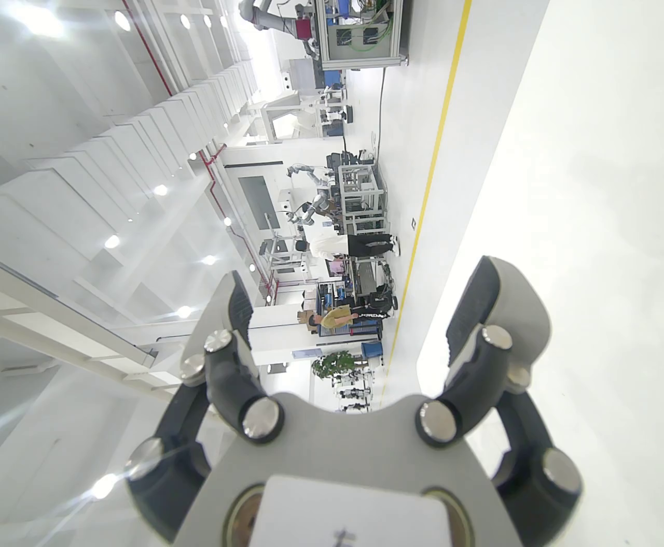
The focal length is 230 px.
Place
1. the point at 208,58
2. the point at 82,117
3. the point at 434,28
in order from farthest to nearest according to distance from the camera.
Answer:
the point at 208,58 > the point at 82,117 > the point at 434,28

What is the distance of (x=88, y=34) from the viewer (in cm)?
358.1

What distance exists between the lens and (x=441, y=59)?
1.793m

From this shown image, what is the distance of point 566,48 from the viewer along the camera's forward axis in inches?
8.98

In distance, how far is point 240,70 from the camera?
603.6 centimetres

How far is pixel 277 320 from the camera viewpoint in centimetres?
624.4

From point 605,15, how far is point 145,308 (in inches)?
262.57

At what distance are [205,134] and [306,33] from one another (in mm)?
3716

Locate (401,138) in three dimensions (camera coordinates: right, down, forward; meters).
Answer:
(0.640, -1.517, 2.962)

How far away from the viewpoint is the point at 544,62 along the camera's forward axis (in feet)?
0.835

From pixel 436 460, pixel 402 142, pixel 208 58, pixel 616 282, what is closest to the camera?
pixel 436 460

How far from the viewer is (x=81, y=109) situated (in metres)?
3.529

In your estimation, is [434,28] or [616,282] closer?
[616,282]

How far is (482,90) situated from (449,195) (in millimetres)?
705

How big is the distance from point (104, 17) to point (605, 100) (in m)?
6.829

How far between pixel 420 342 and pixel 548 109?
3051mm

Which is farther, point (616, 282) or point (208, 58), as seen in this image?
point (208, 58)

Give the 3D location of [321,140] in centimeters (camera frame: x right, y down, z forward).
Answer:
(-86.9, -333.8, 663.6)

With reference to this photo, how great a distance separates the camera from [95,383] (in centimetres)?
407.1

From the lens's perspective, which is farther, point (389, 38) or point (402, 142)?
point (402, 142)

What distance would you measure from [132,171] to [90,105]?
1265 mm

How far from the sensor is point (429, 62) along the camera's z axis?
6.609 ft

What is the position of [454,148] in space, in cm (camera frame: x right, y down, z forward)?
(77.3, -81.0, 173.4)
